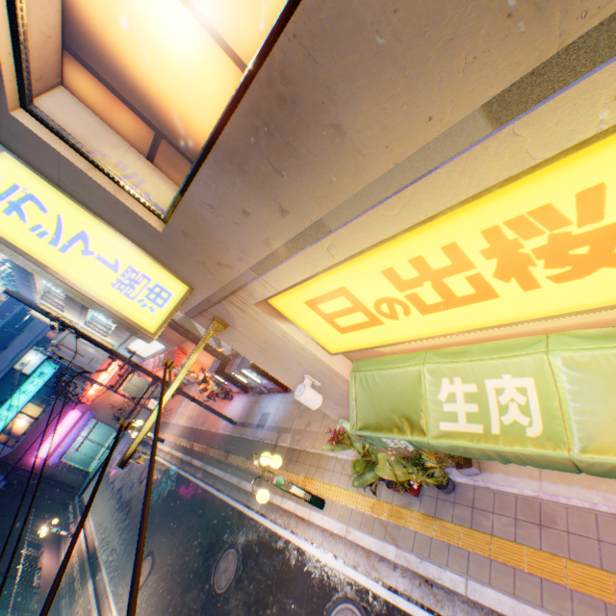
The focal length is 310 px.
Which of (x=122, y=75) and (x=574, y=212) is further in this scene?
(x=122, y=75)

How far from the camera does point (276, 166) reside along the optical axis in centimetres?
228

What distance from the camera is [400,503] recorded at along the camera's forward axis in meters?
6.56

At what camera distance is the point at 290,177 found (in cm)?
230

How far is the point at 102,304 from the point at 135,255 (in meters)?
0.75

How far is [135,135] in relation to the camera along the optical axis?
11.1 feet

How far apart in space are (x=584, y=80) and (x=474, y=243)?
1.07 m

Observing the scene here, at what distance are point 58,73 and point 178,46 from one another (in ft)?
5.18

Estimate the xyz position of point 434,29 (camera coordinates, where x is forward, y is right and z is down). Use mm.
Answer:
(1393, 572, -1260)

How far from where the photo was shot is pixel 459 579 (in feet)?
16.7

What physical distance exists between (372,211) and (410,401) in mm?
2647

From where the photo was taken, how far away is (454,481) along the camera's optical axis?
19.9 feet

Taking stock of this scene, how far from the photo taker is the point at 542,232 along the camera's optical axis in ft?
6.69

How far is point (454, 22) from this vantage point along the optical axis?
53.2 inches

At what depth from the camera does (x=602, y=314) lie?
8.30 feet

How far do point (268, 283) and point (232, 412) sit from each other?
533 inches

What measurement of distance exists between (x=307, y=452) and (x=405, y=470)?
169 inches

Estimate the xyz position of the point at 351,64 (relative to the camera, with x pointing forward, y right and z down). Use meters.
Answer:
(1.61, 0.23, -1.27)

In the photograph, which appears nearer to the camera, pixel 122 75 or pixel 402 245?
pixel 402 245

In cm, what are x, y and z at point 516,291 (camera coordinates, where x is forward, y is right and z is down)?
(248, 168, -14)

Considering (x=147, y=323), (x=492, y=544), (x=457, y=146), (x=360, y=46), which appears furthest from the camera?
(x=492, y=544)

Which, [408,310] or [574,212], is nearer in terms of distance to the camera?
[574,212]

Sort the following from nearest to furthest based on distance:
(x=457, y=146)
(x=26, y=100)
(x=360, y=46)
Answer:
(x=360, y=46), (x=457, y=146), (x=26, y=100)
